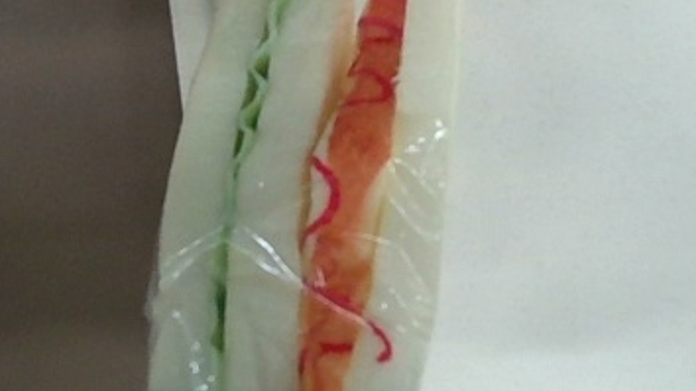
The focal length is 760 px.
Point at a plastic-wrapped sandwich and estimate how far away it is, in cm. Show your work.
Pixel: (297, 266)
Opposite edges: (160, 255), (434, 282)
Size in pixels = √((434 - 160)² + (282 - 255)²) = 275 px
Physical size ≈ 4.5 cm
Depth = focal length × physical size / size in pixels = 760 × 4.5 / 275 = 12.4 cm
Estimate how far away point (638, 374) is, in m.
0.302
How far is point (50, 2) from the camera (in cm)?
25.0
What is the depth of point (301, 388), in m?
0.110
